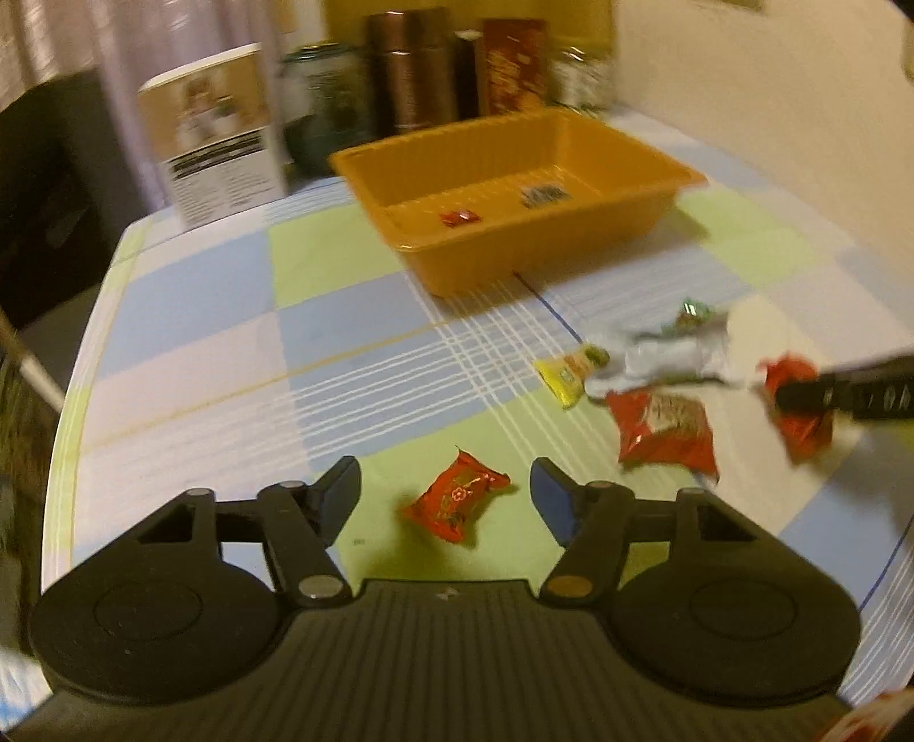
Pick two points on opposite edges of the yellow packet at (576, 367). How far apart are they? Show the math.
Real span ≈ 3.7 cm
Opposite edges: (548, 387), (602, 349)
Apparent span = √((602 - 548)² + (387 - 349)²) = 66 px
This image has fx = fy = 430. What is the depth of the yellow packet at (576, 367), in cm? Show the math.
Distance = focal length × real span / apparent span = 430 × 3.7 / 66 = 24.1 cm
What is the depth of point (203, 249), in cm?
37.8
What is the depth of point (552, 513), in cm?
11.4
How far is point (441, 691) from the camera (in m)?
0.04
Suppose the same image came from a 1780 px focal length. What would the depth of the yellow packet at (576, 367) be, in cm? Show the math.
Distance = focal length × real span / apparent span = 1780 × 3.7 / 66 = 99.8 cm
